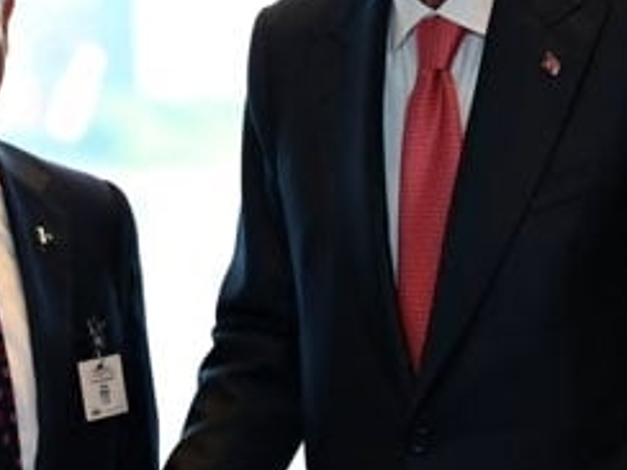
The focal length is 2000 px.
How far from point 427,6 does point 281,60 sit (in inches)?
8.9

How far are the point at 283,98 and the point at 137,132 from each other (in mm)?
2157

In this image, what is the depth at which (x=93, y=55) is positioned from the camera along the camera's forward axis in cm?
462

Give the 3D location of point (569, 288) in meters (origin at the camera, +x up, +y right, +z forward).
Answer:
(-0.06, 0.28, 2.24)

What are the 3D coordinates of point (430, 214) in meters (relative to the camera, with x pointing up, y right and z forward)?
(0.02, 0.14, 2.33)

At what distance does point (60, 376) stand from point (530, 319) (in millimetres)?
576

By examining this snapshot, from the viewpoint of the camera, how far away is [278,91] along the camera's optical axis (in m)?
2.53

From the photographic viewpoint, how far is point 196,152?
15.2ft

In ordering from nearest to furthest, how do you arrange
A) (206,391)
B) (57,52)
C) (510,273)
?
(510,273)
(206,391)
(57,52)

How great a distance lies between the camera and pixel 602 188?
2.24 metres

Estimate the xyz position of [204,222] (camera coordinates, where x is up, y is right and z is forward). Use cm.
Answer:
(3, -25, 464)

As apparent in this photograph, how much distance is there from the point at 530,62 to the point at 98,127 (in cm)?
243

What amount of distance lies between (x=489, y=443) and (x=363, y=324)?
0.20 m

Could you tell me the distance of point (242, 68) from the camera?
4.63 meters

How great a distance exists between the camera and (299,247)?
95.8 inches

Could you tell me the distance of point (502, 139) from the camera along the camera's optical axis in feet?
7.50

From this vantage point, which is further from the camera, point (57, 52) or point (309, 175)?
point (57, 52)

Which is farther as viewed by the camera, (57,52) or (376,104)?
(57,52)

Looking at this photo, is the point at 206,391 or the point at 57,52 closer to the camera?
the point at 206,391

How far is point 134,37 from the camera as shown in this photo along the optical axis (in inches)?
182

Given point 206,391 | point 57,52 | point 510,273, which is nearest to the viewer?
point 510,273

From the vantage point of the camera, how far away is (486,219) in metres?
2.26

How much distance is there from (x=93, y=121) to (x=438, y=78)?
91.9 inches
